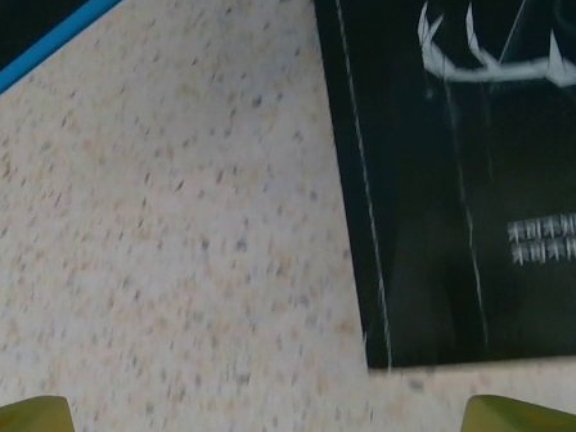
Straight-line range from the fingertips to the black book seen at (489,140): ten centimetres.
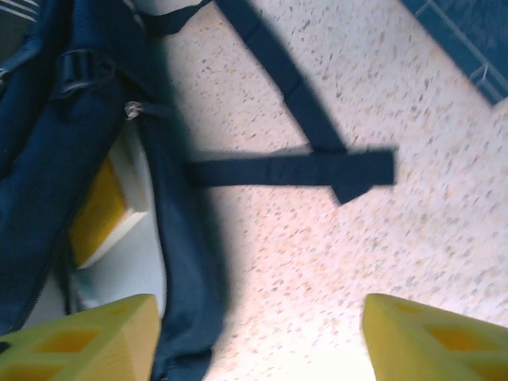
Straight-line range from the fingertips to the student bag seen at (39,134): twenty-one centimetres.
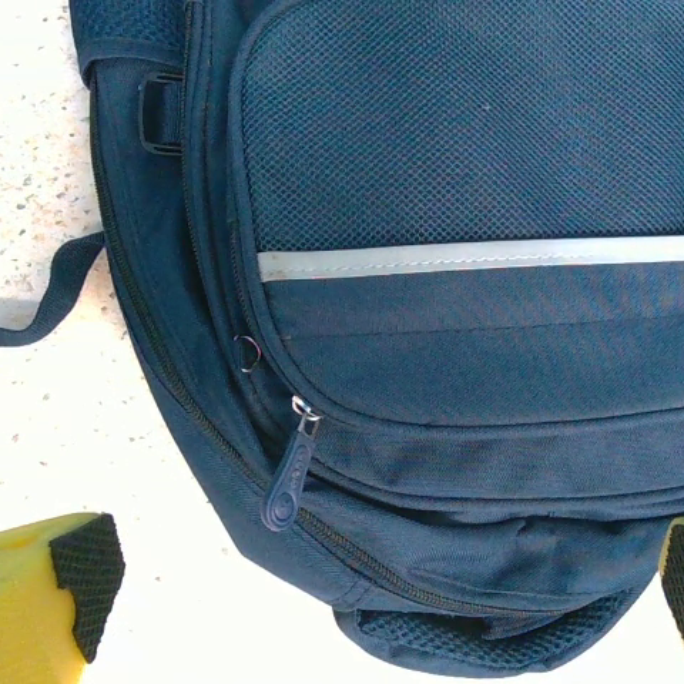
Straight-line range from the fingertips to the large soft navy-blue fabric backpack seen at (523,214): thirteen centimetres.
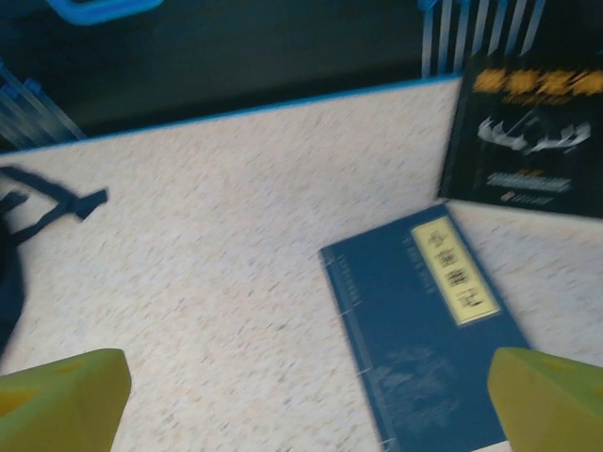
Straight-line range from the fingertips to the blue book: twenty-two centimetres.
